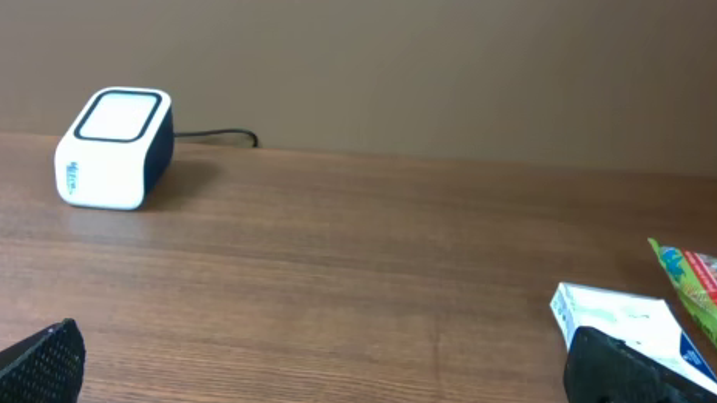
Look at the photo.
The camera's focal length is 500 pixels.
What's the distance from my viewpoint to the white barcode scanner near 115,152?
About 47.6 centimeters

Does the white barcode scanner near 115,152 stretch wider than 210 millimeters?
No

